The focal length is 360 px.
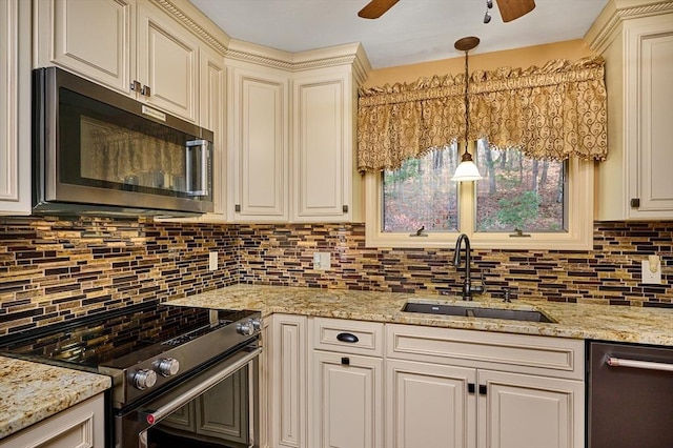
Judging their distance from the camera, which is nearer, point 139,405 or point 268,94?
point 139,405

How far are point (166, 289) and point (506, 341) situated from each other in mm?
1783

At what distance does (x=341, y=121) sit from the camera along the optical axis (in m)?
2.20

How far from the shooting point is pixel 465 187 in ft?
7.50

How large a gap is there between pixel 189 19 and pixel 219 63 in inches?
11.7

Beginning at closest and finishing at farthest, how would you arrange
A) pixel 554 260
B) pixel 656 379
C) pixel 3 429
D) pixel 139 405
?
pixel 3 429
pixel 139 405
pixel 656 379
pixel 554 260

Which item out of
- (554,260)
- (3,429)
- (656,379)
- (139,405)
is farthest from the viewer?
(554,260)

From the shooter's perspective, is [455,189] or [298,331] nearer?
[298,331]

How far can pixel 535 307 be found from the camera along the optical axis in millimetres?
1934

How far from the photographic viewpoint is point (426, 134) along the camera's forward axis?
226cm

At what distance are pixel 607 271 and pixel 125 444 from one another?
2.34 meters

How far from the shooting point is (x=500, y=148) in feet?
7.14

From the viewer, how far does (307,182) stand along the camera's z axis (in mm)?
2264

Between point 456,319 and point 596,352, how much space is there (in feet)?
1.80

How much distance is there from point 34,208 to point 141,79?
70 centimetres

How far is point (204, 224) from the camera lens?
2357mm

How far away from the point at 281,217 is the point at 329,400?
1076 millimetres

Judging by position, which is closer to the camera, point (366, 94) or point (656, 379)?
point (656, 379)

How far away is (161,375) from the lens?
1195 mm

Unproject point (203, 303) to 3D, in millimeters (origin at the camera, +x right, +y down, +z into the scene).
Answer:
(-748, 446, 2037)

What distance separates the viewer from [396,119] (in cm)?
233

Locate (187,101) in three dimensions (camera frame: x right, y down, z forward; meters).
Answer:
(-0.74, -0.61, 1.80)

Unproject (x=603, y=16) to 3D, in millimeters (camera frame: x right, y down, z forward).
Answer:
(1336, -1041, 1816)
